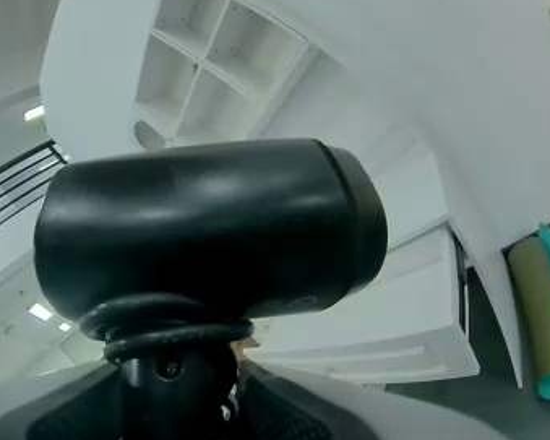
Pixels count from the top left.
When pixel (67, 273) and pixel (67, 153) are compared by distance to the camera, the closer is pixel (67, 273).
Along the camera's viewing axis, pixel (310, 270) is 9.7 centimeters out.
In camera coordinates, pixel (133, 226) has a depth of 7.1 centimeters.
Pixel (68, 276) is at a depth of 6.2 centimeters.
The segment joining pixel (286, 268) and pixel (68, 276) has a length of 8.0 centimeters.
